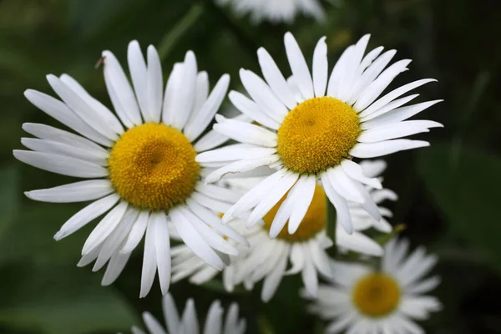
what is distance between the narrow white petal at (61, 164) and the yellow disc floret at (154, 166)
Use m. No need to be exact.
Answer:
0.02
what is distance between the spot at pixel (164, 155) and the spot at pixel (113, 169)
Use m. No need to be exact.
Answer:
0.01
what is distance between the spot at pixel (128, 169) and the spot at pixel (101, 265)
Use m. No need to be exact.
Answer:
0.02
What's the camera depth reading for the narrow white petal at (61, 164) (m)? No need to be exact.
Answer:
0.19
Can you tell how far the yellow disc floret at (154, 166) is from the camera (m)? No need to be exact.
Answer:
0.20
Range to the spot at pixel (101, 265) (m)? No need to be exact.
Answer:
0.19
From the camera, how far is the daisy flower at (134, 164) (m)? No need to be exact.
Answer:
0.20
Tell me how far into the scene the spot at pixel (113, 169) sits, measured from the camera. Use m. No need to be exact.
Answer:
0.20
